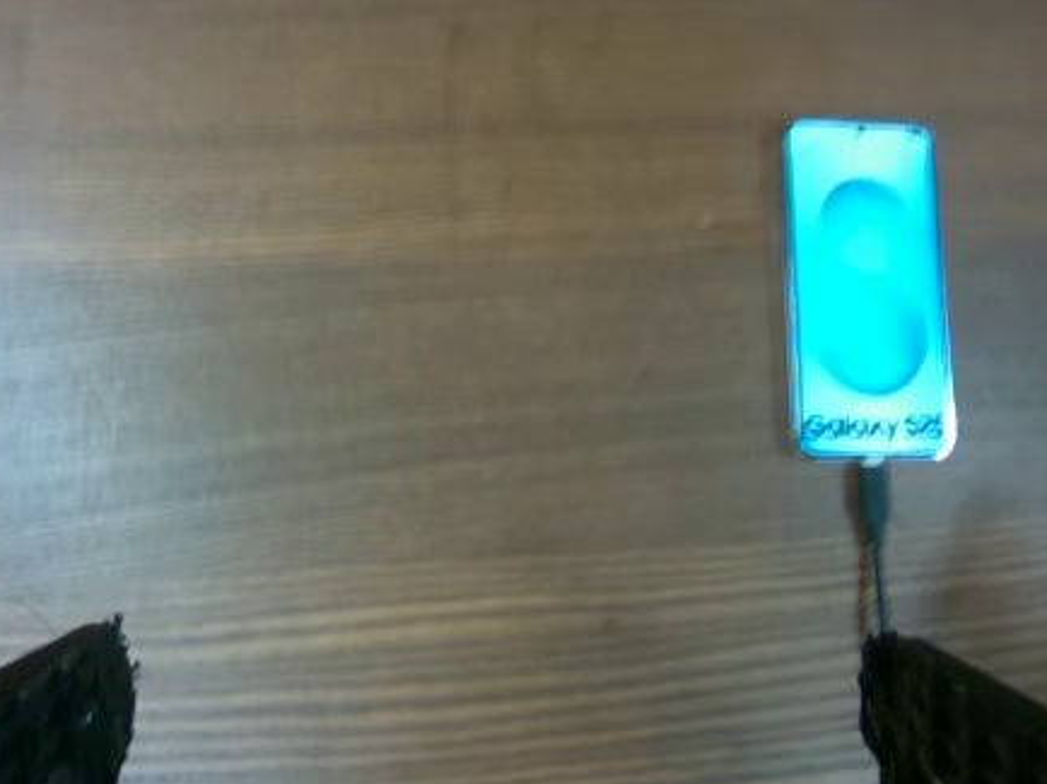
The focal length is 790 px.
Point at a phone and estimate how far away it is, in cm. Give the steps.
Position in the image: (874, 404)
Endpoints: (860, 121), (875, 456)
Apparent span = √((875 − 860)² + (456 − 121)²) = 335 px
True span ≈ 14.5 cm
Distance = focal length × true span ÷ apparent span = 790 × 14.5 ÷ 335 = 34.2 cm
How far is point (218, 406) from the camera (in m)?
0.296
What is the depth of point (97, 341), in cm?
29.2
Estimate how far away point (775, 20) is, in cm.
34.8
